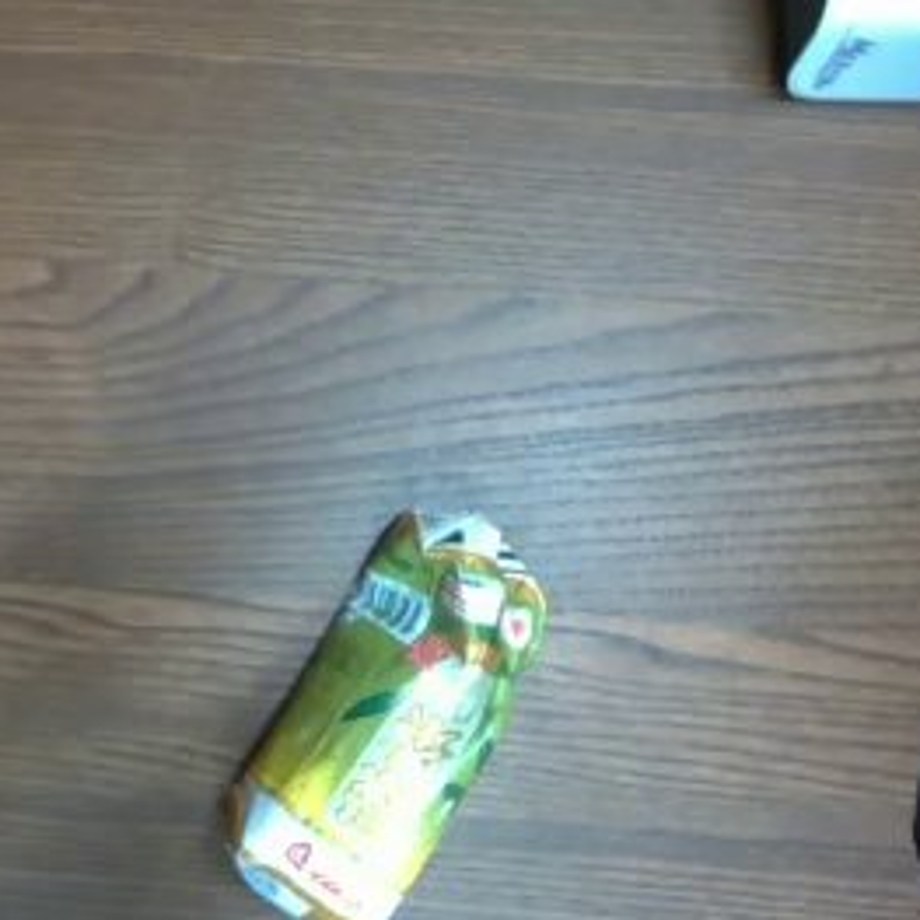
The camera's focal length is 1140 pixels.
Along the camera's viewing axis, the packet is 363 mm out.
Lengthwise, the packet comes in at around 137 mm.
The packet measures 66 mm across.
